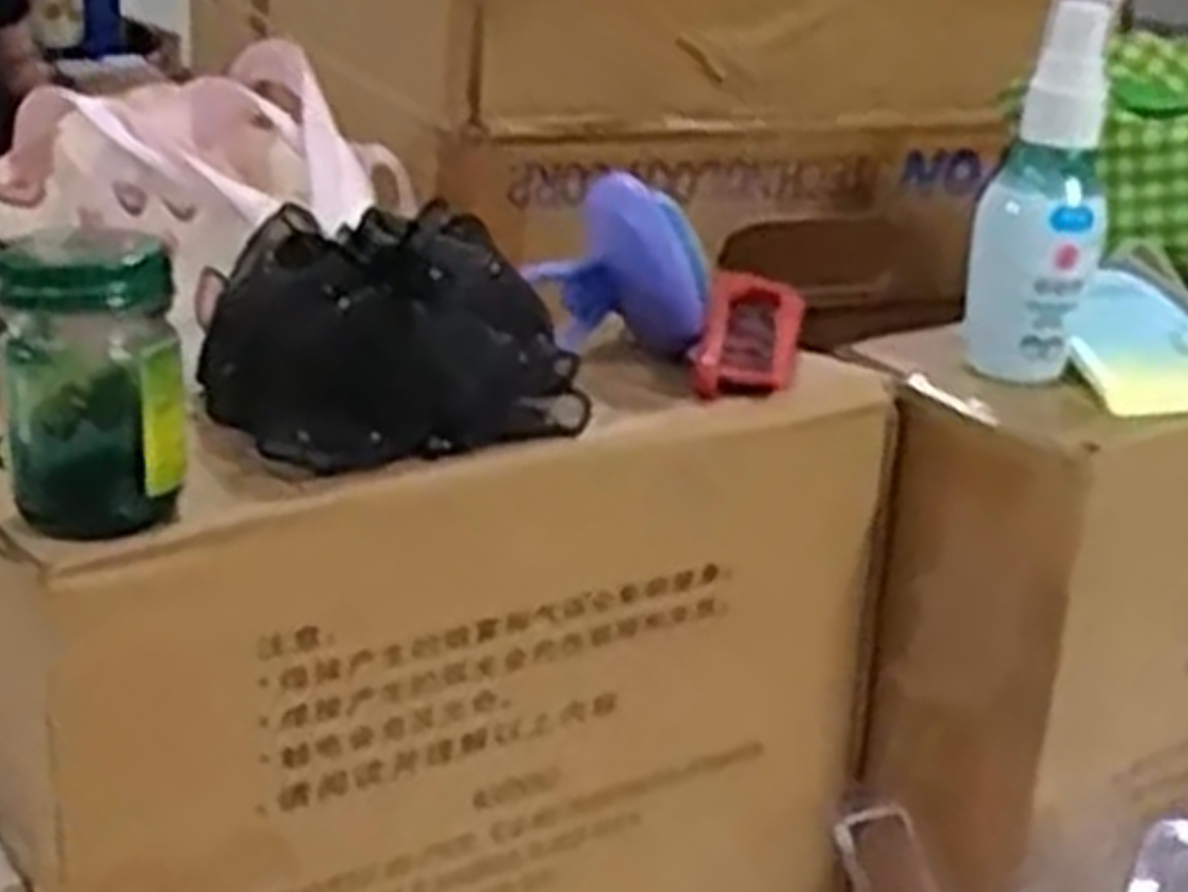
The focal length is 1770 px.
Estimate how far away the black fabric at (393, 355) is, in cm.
49.1
